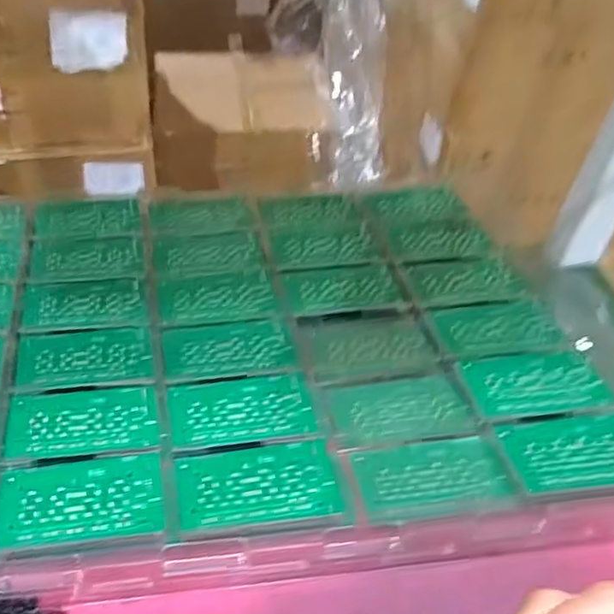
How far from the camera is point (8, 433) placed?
0.41m

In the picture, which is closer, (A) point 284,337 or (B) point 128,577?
(B) point 128,577

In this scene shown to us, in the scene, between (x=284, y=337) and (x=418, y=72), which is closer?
(x=284, y=337)

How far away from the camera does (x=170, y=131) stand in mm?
1630

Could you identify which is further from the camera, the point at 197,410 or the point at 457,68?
the point at 457,68

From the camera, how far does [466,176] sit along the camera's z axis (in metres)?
1.33

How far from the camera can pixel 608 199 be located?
66.0 centimetres

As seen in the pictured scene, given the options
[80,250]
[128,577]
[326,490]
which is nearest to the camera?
[128,577]

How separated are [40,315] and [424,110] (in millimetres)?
1031

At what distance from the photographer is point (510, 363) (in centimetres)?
53.1

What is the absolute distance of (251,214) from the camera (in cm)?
68.0

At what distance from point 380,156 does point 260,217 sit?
0.94m

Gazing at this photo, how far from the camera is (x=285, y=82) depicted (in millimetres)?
1981

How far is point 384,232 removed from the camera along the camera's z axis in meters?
0.67

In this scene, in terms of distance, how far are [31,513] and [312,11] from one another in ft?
4.52

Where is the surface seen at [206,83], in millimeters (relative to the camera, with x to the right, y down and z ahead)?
(-306, -640, 1928)

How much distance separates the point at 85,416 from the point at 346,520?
0.660 ft

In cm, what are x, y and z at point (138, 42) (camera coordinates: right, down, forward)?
(-26.6, -40.3, 101.5)

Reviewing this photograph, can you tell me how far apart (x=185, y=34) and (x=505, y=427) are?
6.652ft

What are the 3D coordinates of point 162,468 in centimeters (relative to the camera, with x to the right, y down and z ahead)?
(-9.8, 10.9, 40.5)

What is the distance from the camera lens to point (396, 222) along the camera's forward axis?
0.68 metres

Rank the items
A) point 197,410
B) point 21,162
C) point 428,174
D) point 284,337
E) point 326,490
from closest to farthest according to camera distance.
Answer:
point 326,490
point 197,410
point 284,337
point 21,162
point 428,174

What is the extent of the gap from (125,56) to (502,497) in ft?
2.89
